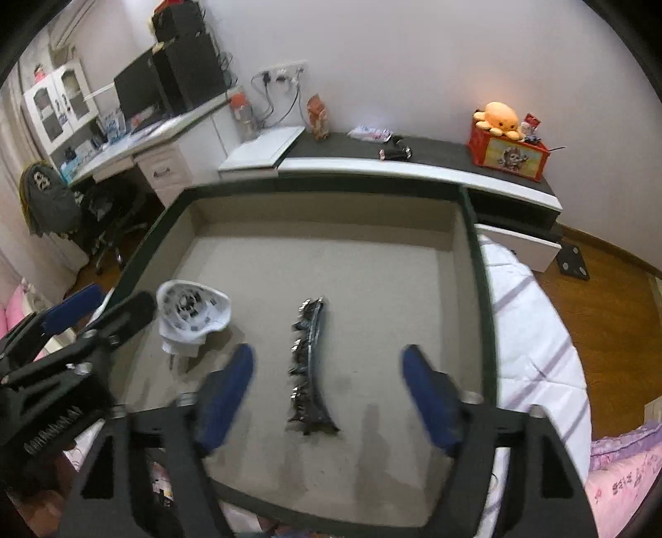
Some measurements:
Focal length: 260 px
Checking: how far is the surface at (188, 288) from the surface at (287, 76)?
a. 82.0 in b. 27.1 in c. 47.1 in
c. 47.1 in
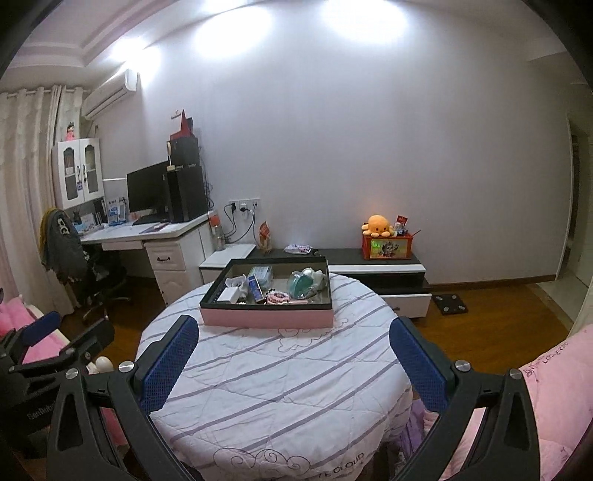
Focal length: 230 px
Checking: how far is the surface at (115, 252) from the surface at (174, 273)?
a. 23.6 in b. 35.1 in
b. 35.1 in
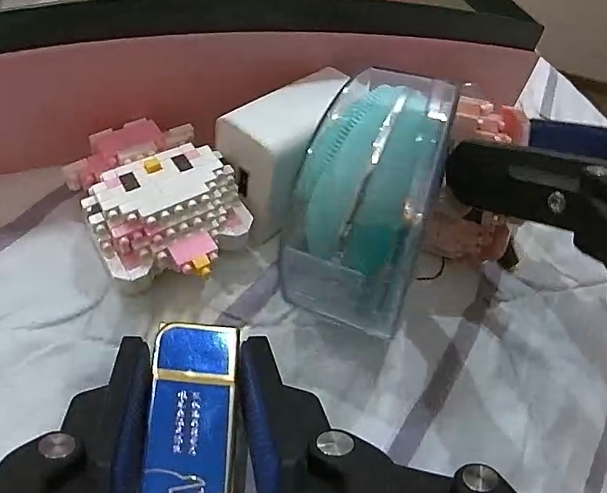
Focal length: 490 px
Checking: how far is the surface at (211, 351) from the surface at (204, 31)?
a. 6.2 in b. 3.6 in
b. 3.6 in
